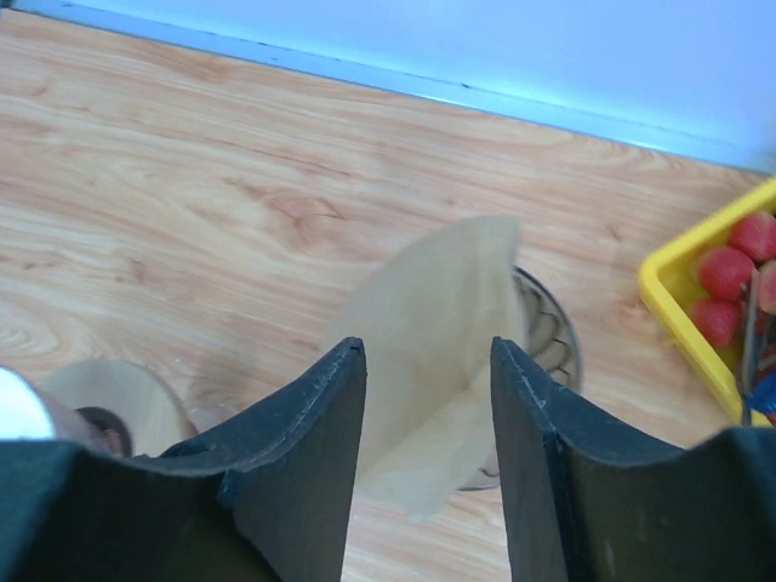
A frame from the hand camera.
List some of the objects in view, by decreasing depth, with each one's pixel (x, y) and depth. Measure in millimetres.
red strawberry: [718, 320], 384 mm
red strawberry: [724, 272], 379 mm
beige paper roll: [154, 417], 306 mm
round metal trivet: [553, 343], 233 mm

